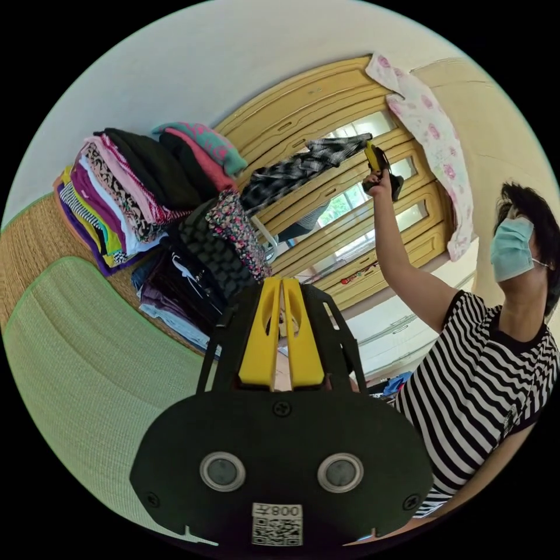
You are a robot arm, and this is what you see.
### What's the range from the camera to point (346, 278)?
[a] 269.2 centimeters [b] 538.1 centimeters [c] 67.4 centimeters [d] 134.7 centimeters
[d]

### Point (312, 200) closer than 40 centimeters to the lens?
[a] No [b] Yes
[a]

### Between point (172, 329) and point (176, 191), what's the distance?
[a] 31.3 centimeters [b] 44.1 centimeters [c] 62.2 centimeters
[b]

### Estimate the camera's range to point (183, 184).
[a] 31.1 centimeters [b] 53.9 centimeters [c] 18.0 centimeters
[a]

